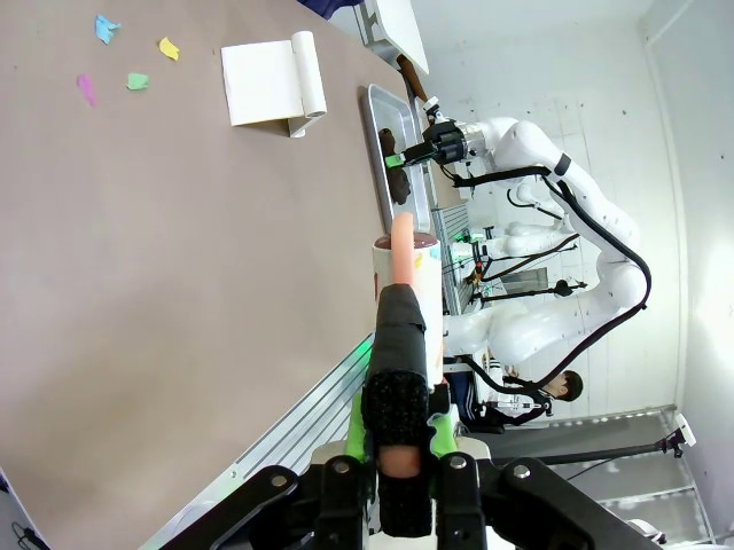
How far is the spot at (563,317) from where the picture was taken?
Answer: Roughly 0.94 m.
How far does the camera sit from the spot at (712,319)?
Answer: Roughly 2.66 m.
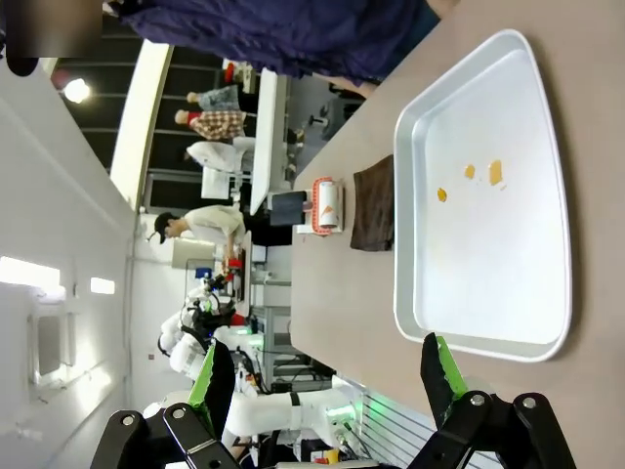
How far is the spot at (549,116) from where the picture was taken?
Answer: Roughly 0.27 m.
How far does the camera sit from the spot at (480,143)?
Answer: Roughly 0.40 m.
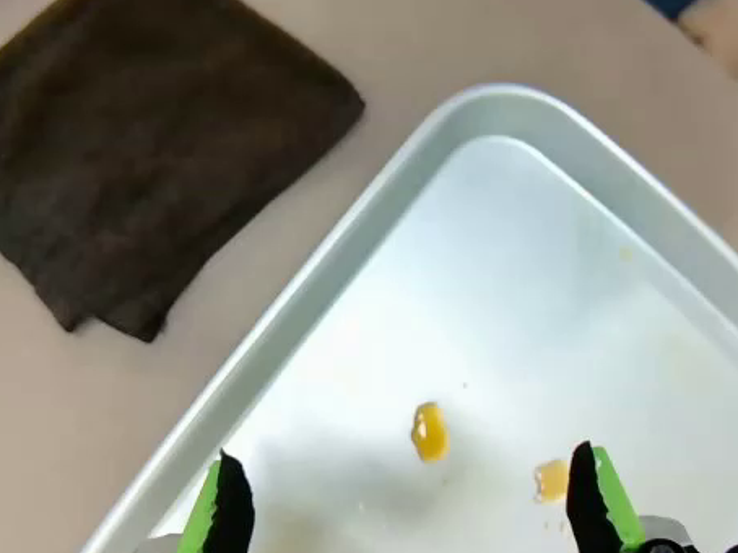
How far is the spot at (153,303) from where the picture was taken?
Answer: Roughly 0.24 m.
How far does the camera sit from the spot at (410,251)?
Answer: Roughly 0.26 m.
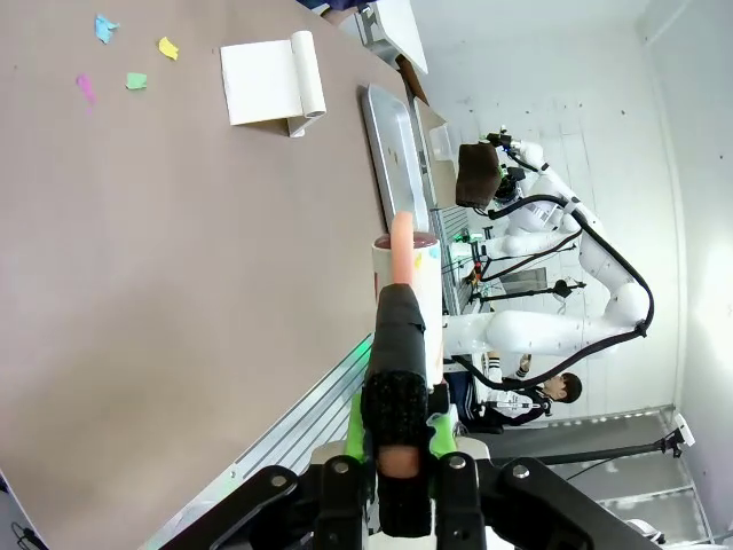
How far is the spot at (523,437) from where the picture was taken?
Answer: Roughly 3.99 m.
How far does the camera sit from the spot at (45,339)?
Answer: Roughly 0.22 m.
